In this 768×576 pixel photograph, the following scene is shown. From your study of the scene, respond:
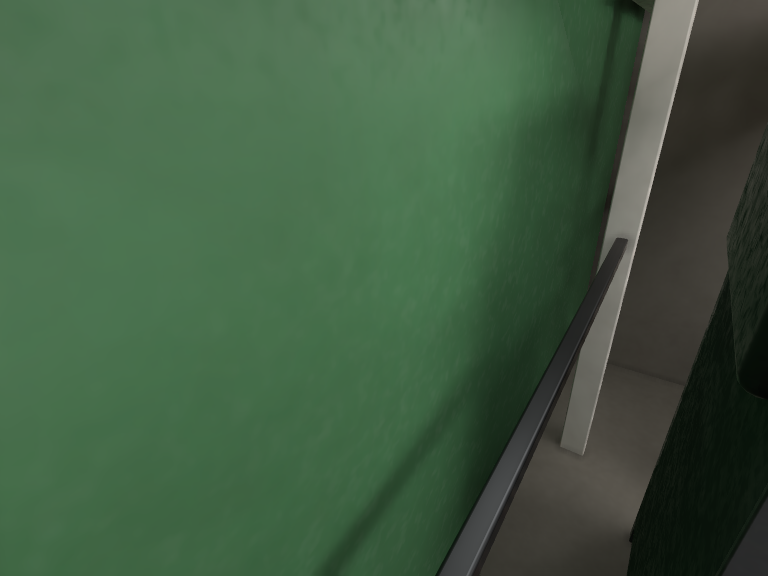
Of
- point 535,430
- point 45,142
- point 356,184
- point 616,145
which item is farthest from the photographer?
point 616,145

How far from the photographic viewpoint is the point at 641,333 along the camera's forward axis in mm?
3541

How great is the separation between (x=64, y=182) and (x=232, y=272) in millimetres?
199

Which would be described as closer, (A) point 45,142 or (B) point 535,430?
(A) point 45,142

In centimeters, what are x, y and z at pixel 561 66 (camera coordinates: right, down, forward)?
(63.1, -78.8, 147.5)

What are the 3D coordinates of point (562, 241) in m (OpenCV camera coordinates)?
(0.958, -0.249, 2.225)

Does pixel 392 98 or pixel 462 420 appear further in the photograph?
pixel 462 420

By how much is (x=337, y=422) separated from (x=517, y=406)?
1.709m

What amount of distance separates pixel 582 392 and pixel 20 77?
2996 millimetres

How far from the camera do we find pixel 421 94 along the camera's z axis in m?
0.781

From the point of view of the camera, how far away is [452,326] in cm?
118.8

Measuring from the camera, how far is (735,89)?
2.618 metres

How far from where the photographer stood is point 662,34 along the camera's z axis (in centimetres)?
180.3

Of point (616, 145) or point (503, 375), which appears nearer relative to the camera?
point (503, 375)

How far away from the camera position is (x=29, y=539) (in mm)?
400

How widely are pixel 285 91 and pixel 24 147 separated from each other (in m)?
0.288

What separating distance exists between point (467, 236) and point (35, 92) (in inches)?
37.08

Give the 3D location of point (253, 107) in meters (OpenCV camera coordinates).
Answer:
(-0.155, -0.214, 0.493)

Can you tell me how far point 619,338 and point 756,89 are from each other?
2016 millimetres

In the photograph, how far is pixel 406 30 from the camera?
2.293 feet

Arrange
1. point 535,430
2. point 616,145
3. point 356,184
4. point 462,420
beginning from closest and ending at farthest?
point 356,184, point 535,430, point 462,420, point 616,145

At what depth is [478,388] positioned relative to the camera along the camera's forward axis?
1.553 meters

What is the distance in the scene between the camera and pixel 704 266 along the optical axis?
308.9 centimetres
